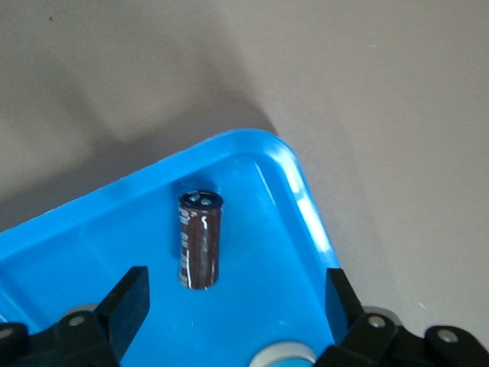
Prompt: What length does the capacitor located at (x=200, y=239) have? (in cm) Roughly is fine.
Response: About 7cm

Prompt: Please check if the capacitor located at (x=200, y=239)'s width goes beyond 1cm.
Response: Yes

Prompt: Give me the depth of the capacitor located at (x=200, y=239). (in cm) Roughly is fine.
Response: About 21cm

